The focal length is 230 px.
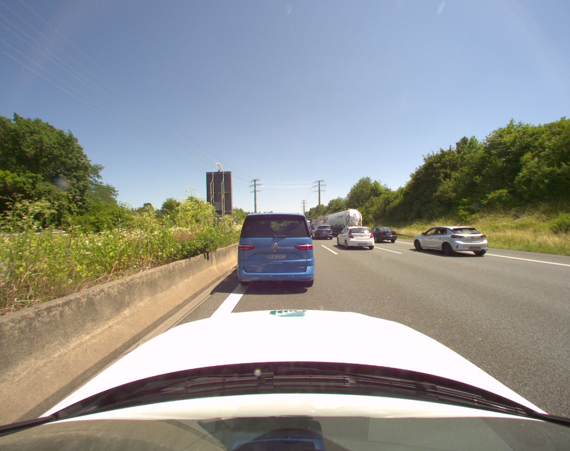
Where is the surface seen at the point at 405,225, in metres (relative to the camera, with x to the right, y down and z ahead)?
(18.29, -0.02, 34.13)

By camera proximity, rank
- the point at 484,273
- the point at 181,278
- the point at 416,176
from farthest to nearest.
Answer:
1. the point at 416,176
2. the point at 484,273
3. the point at 181,278

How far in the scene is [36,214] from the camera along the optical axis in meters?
2.24

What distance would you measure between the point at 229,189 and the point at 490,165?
30.3m

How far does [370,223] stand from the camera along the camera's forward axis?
54675mm

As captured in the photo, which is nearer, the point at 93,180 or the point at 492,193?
the point at 492,193

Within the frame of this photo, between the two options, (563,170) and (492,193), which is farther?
(492,193)

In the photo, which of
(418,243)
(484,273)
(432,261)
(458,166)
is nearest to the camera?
(484,273)

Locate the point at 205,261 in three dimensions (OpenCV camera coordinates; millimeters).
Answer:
(-2201, 994, 6247)

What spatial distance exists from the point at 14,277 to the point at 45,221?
73cm

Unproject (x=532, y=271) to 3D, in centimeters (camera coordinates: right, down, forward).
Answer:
(777, 141, 708)

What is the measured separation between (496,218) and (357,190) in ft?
149

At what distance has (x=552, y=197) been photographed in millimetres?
18588

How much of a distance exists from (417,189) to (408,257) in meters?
31.4

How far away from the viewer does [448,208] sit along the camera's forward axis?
95.5 ft

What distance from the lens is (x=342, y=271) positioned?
24.2 ft

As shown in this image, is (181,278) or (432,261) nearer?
(181,278)

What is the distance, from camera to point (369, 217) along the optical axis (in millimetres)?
55727

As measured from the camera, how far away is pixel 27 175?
108 feet

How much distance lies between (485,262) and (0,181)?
174ft

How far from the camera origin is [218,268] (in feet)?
23.4

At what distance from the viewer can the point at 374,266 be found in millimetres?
8385

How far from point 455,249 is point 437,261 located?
2203 mm
